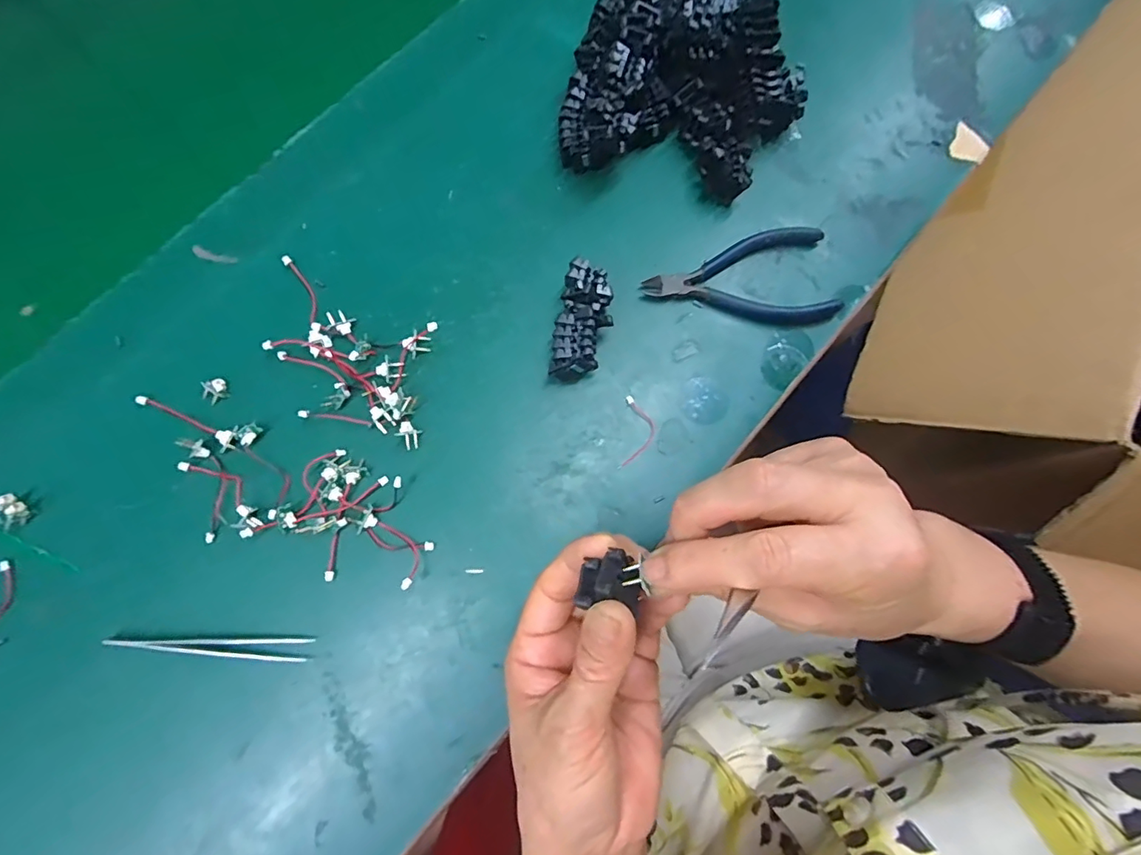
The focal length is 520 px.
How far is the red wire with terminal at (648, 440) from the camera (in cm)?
30.2
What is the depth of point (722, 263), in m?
0.32
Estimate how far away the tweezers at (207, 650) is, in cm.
26.8
